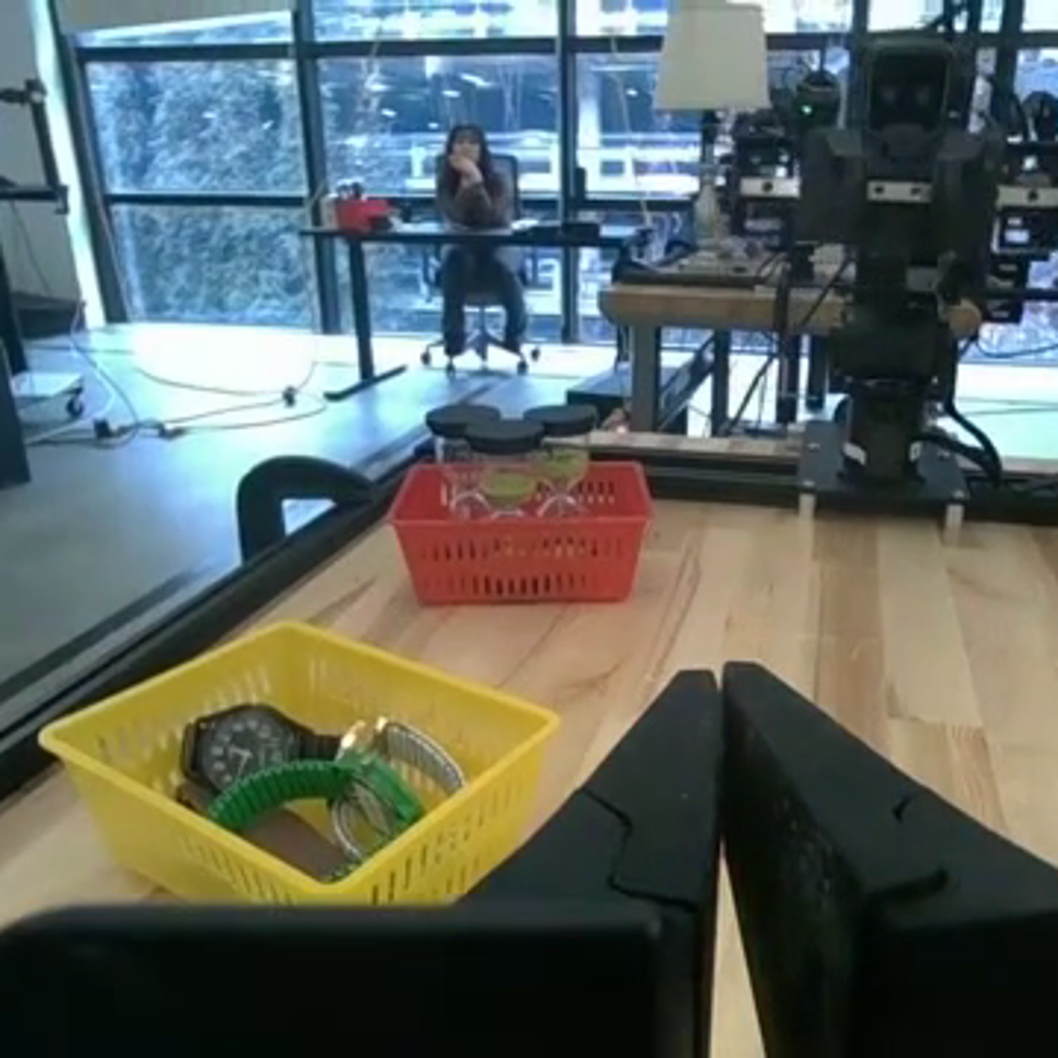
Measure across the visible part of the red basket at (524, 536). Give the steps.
Physical span ≈ 14.0 cm
Edge pixels: (398, 535), (645, 531)
Apparent span = √((645 - 398)² + (535 - 531)²) = 247 px
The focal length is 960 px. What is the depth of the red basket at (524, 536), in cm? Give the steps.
Depth = focal length × physical span / apparent span = 960 × 14.0 / 247 = 54.4 cm
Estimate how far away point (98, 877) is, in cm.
34.7
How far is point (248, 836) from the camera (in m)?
0.34
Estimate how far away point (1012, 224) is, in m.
0.53
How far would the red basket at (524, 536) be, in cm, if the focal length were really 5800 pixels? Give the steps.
Depth = focal length × physical span / apparent span = 5800 × 14.0 / 247 = 328.7 cm
